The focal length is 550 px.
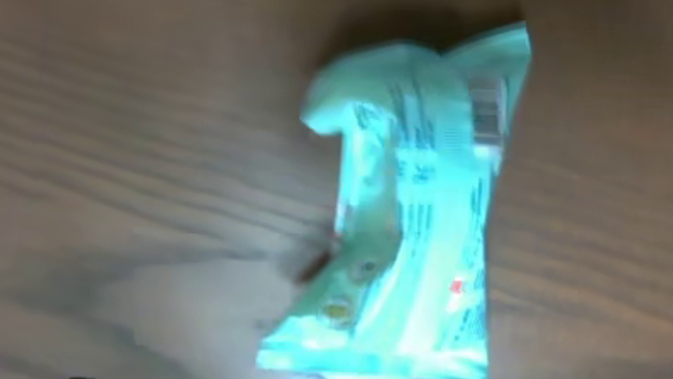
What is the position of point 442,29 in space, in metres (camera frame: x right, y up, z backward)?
(0.038, 0.056, -0.196)

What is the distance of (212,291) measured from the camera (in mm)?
219

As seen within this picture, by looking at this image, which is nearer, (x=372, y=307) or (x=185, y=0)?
(x=372, y=307)

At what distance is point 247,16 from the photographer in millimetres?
200

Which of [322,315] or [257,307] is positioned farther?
[257,307]

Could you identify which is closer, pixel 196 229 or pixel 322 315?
pixel 322 315

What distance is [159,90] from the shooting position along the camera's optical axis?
20.6 centimetres

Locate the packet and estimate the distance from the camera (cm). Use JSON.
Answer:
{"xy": [406, 219], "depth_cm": 16.1}

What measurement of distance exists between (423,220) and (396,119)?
0.031 m

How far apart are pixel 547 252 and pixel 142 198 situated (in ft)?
0.515

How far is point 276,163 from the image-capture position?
208 millimetres

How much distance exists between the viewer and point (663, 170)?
0.199 meters

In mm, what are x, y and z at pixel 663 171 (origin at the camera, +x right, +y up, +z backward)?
(123, 7, -199)

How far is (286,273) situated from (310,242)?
1.6 cm

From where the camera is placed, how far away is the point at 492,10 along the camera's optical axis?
19.4 centimetres

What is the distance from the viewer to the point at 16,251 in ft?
0.727

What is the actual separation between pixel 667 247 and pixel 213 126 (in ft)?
0.588

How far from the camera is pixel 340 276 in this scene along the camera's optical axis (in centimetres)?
18.5
